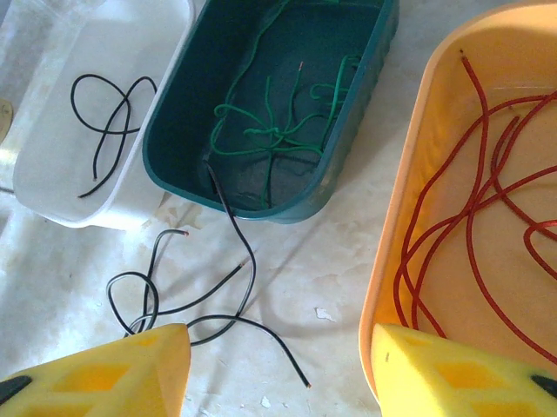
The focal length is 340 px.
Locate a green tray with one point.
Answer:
(365, 95)

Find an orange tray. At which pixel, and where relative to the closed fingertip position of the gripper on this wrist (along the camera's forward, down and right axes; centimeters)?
(409,174), offset (10.0, -5.7, 7.3)

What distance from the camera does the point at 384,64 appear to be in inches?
11.39

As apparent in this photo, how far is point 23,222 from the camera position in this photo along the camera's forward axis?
0.425 metres

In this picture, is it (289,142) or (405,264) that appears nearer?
(405,264)

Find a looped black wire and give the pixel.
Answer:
[109,122]

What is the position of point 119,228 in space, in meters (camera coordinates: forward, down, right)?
(0.328, 0.015, -0.153)

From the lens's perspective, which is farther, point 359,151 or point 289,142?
point 289,142

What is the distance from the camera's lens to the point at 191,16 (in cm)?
30.3

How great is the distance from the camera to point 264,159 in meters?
0.307

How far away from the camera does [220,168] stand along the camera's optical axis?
1.058ft

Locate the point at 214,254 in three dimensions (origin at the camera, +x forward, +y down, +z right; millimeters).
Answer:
(304, 38, -57)

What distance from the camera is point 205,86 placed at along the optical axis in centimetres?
31.7

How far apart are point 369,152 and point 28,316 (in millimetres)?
400

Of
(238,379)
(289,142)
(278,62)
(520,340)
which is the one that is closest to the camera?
(520,340)

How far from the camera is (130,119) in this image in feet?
1.284

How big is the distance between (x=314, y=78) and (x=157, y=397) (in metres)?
0.293

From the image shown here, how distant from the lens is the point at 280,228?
28.6cm

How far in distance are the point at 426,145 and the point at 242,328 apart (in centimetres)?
19.3

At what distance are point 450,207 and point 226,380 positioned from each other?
8.35 inches
